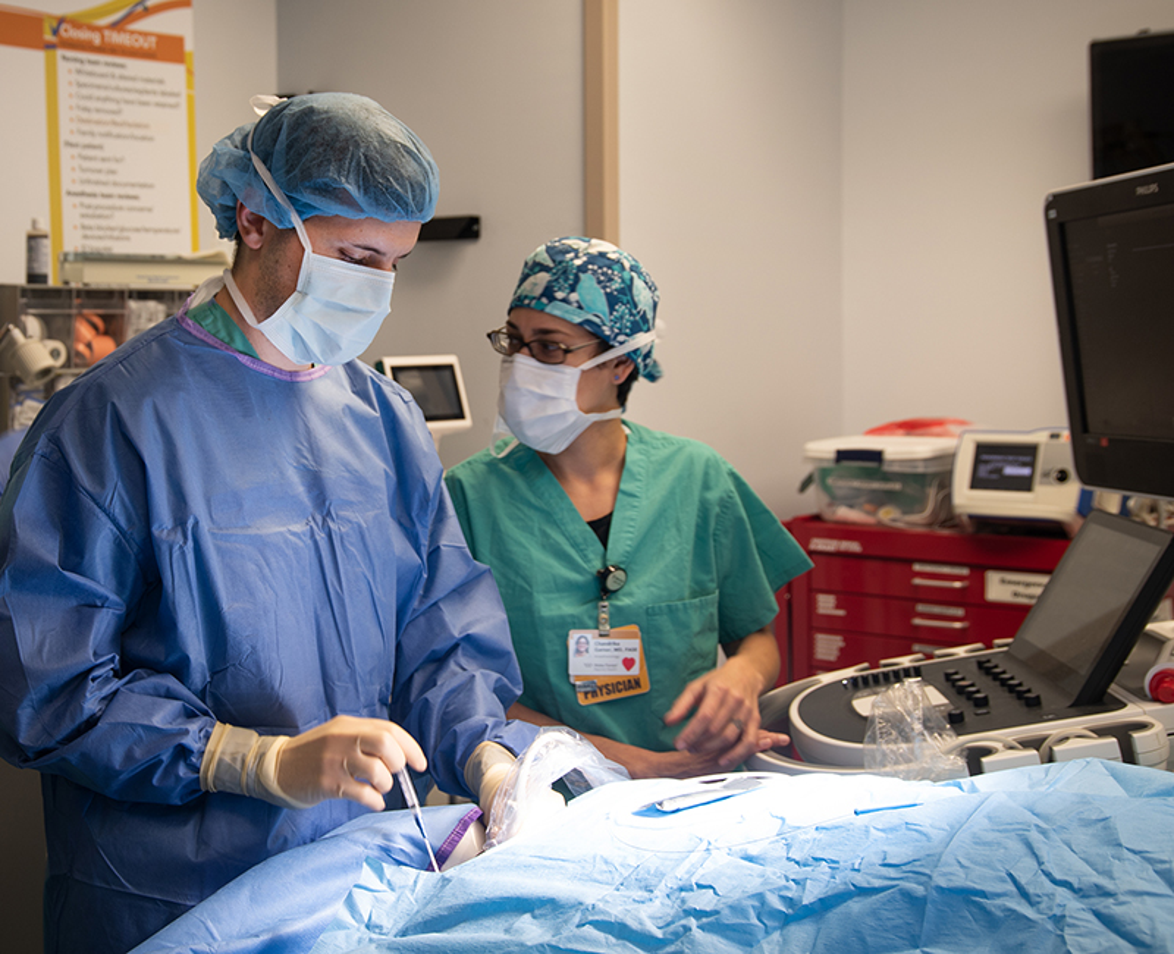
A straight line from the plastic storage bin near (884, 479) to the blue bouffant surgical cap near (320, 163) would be 165 centimetres long.
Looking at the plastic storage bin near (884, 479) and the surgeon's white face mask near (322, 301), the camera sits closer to the surgeon's white face mask.
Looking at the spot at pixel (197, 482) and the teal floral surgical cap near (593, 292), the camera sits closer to the spot at pixel (197, 482).
